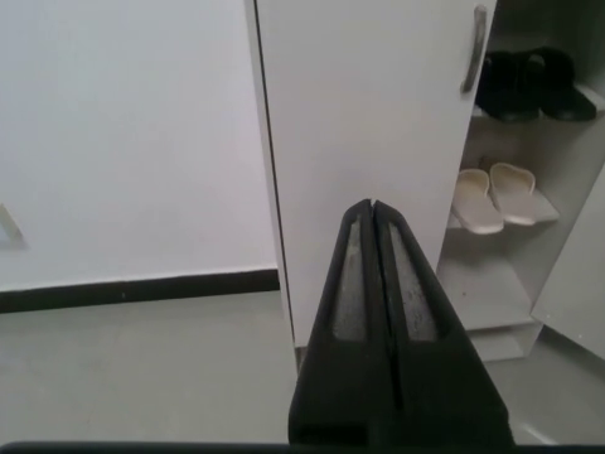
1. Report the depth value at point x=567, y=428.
32.8 inches
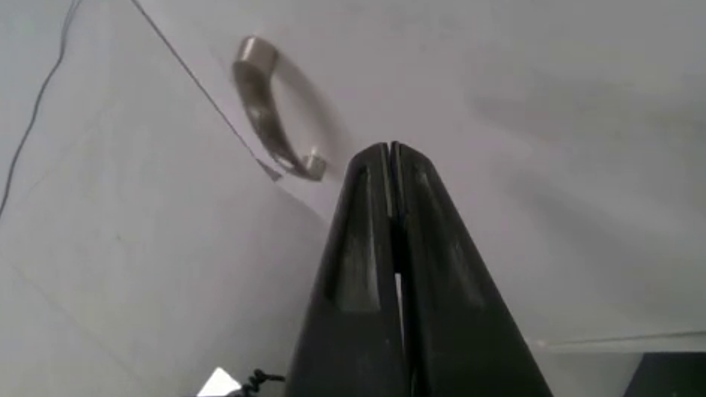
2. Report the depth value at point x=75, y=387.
38.3 inches
